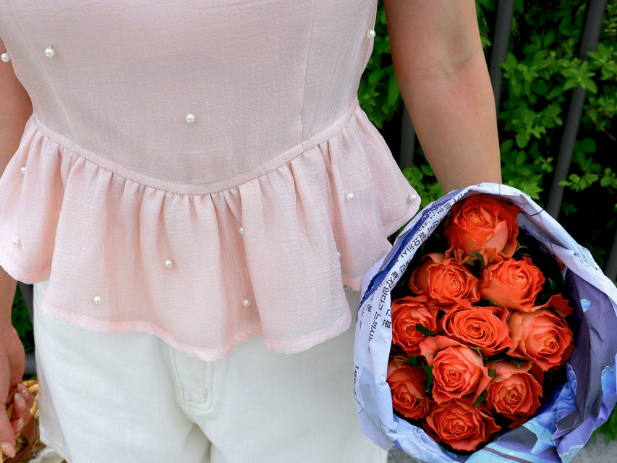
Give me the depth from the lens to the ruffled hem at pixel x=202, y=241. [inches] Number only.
30.7

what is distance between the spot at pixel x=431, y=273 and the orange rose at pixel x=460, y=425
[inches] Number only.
5.0

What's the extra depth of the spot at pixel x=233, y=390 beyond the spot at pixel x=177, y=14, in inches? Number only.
7.7

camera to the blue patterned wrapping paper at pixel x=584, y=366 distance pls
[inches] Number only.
27.4

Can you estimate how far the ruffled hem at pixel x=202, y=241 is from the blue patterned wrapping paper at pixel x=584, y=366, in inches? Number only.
13.5

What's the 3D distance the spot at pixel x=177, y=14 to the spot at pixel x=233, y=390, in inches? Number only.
15.2

